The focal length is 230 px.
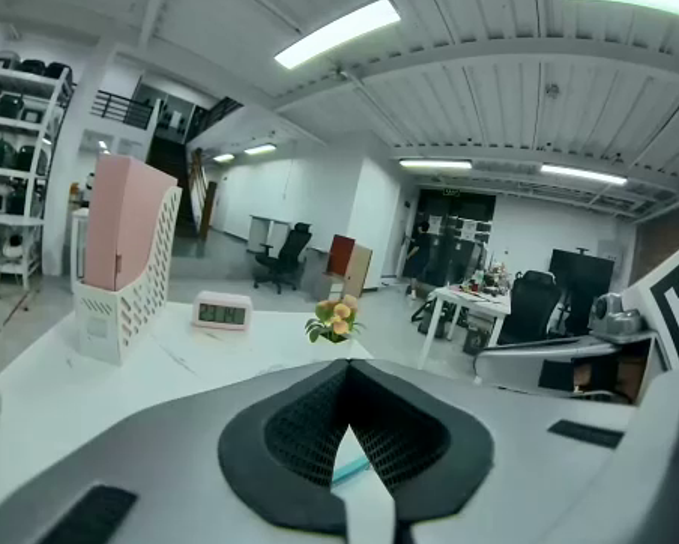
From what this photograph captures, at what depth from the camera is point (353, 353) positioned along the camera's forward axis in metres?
0.536

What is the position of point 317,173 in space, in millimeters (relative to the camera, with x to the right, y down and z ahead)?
(-400, -1757, 3803)

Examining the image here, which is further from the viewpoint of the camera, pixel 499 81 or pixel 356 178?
pixel 356 178

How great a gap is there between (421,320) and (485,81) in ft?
10.255

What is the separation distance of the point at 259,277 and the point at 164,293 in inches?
113.75

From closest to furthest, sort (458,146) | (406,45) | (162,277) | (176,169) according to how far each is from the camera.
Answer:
(162,277) < (406,45) < (458,146) < (176,169)

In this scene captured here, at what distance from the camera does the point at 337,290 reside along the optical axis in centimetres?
329.8

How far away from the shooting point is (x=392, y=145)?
3650 mm

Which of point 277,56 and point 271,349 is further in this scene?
point 277,56

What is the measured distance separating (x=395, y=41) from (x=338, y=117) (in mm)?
1789

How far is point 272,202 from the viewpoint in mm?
4357

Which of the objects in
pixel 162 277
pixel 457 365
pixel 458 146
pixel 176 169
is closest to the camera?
pixel 162 277

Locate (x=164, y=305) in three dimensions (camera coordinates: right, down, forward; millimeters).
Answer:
(-435, 92, 489)

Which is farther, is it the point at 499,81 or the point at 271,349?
the point at 499,81

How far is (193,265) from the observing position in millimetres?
2997

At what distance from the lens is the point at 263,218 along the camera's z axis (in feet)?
13.325

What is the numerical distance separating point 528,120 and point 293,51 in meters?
2.740

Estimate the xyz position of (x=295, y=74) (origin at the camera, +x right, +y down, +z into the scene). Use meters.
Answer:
(-0.569, -2.408, 2.160)

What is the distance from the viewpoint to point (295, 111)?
3059mm

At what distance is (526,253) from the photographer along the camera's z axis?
3.451 metres

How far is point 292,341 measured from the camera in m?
0.534

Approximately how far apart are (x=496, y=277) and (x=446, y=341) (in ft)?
3.377

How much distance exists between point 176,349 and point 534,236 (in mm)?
4983
